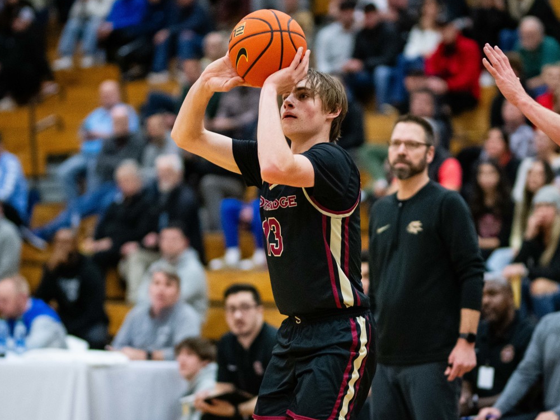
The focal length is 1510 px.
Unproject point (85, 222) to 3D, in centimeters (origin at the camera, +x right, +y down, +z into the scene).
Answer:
(-265, 18, 2056)

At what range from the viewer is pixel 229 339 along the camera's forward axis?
38.5 feet

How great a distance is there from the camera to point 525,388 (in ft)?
34.6

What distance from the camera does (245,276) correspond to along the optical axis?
16513 mm

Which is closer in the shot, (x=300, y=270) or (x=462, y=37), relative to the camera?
(x=300, y=270)

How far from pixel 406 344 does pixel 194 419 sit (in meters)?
3.68

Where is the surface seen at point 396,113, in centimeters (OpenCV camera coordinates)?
(145, -121, 1891)

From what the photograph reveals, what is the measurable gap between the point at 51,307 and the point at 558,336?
657cm

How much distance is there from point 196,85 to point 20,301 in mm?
7187

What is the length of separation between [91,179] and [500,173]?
722cm

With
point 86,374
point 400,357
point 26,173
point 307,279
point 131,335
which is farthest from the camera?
point 26,173

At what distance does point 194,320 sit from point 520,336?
10.7 feet

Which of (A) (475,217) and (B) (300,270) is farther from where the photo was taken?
(A) (475,217)

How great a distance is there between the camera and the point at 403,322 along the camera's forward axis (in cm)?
831

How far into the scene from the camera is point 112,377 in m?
11.6

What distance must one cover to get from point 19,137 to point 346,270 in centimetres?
1916

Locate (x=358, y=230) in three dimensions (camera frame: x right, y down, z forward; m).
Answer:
(0.33, 0.09, 6.46)

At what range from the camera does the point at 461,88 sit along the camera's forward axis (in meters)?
18.8

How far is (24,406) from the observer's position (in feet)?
37.4

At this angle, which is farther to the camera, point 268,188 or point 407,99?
point 407,99

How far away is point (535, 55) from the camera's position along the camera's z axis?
18.4 metres

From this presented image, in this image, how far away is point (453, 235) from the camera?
325 inches

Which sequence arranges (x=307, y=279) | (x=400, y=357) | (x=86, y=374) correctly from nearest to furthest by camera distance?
(x=307, y=279) < (x=400, y=357) < (x=86, y=374)
